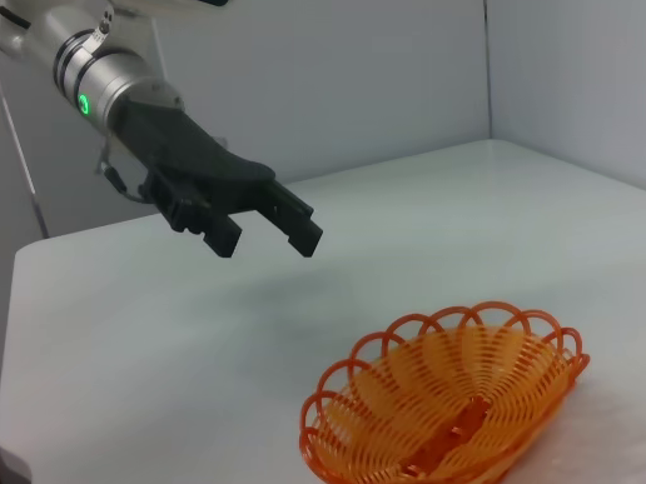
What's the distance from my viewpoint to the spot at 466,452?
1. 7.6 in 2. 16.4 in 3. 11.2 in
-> 2.
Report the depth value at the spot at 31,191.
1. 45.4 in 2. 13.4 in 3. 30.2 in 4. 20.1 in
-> 1.
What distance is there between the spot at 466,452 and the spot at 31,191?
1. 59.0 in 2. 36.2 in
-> 2.
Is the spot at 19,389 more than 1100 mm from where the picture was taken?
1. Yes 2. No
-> 2.
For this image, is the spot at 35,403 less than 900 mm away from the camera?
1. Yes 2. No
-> 1.
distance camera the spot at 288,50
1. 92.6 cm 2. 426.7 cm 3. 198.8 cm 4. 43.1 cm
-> 1.
